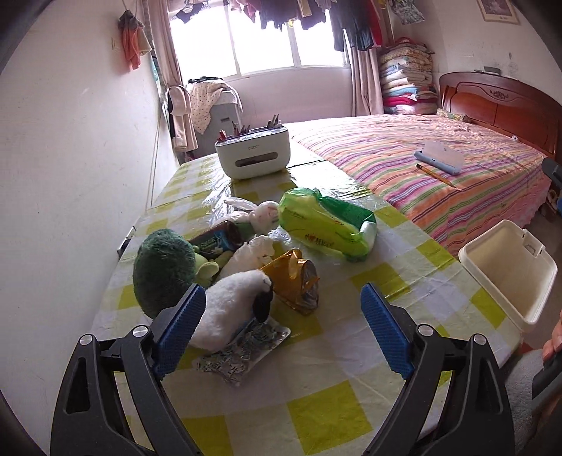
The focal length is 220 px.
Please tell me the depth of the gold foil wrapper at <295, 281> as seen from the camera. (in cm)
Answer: 21.4 cm
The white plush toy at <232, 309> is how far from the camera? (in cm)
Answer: 17.7 cm
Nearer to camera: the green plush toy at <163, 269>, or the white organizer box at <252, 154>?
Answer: The green plush toy
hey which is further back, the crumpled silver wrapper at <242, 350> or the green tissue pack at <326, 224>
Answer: The green tissue pack
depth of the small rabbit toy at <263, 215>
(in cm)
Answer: 31.3 cm
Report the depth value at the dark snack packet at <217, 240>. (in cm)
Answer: 27.6 cm
